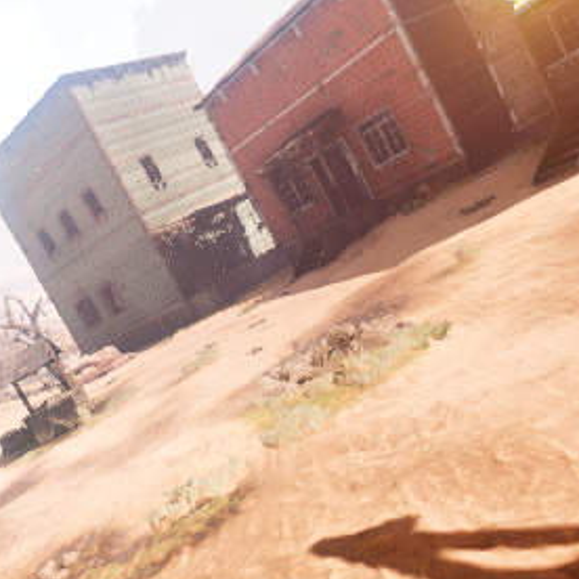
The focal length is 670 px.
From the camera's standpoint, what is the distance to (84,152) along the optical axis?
2759 centimetres

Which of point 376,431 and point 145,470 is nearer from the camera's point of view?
point 376,431

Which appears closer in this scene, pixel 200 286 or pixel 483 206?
pixel 483 206

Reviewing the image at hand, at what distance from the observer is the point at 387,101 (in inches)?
852

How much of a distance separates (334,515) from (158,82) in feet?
96.2

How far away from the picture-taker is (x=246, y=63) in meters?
24.0

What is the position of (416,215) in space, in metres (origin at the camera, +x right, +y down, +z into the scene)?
(3.15, -1.86, 19.06)

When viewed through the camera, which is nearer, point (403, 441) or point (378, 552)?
point (378, 552)

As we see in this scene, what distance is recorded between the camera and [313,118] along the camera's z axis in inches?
919

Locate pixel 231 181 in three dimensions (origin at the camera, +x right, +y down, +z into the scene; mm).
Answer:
(-2979, -5053, 32950)

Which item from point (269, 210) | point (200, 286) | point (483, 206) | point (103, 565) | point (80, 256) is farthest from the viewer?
point (80, 256)

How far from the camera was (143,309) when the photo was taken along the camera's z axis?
95.7ft

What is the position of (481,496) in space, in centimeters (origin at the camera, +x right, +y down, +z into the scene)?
(115, 129, 431)

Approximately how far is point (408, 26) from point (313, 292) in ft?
28.8

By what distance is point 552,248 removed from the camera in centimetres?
938

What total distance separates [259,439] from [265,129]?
18609mm

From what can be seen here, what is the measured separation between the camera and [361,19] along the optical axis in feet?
69.2

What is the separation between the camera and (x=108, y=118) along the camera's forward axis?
28.0m

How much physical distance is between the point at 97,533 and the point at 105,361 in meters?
20.4

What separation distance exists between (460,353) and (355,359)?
53.3 inches

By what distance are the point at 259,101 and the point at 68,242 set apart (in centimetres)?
1141

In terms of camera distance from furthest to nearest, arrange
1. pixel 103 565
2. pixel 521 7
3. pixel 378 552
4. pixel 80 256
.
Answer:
pixel 80 256 > pixel 103 565 > pixel 378 552 > pixel 521 7

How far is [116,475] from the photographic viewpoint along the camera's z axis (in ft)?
30.4
